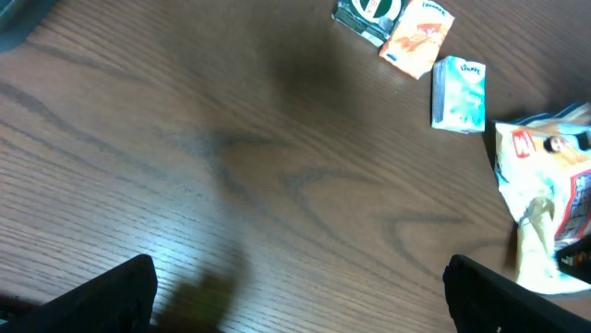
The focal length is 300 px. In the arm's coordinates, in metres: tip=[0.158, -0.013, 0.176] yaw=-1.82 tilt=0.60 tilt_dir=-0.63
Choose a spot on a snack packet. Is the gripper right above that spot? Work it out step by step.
Snack packet: pixel (411, 47)
Spot straight below the gripper: (245, 222)
Error right in the picture ≈ 0.158 m
Error up in the picture ≈ 0.174 m
Picture right, in the arm's axes = (cos(yaw), sin(yaw)) = (cos(-1.82), sin(-1.82)) = (-0.247, -0.969)
Picture up, in the arm's axes = (-sin(yaw), cos(yaw)) = (0.969, -0.247)
Move = error right * picture right + error up * picture up = 0.158 * (-0.247, -0.969) + 0.174 * (0.969, -0.247) = (0.130, -0.196) m
New position = tip + move = (0.158, -0.013) + (0.130, -0.196) = (0.288, -0.209) m
Distance to move = sqrt(0.130^2 + (-0.196)^2) = 0.235 m
Lined up (within 0.02 m)? 0.235 >= 0.02, so no
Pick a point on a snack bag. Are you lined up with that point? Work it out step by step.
Snack bag: pixel (542, 169)
Spot straight below the gripper: (245, 222)
Error right in the picture ≈ 0.327 m
Error up in the picture ≈ 0.056 m
Picture right, in the arm's axes = (cos(yaw), sin(yaw)) = (cos(-1.82), sin(-1.82)) = (-0.247, -0.969)
Picture up, in the arm's axes = (-sin(yaw), cos(yaw)) = (0.969, -0.247)
Move = error right * picture right + error up * picture up = 0.327 * (-0.247, -0.969) + 0.056 * (0.969, -0.247) = (-0.027, -0.331) m
New position = tip + move = (0.158, -0.013) + (-0.027, -0.331) = (0.131, -0.344) m
Distance to move = sqrt((-0.027)^2 + (-0.331)^2) = 0.332 m
Lined up (within 0.02 m)? 0.332 >= 0.02, so no
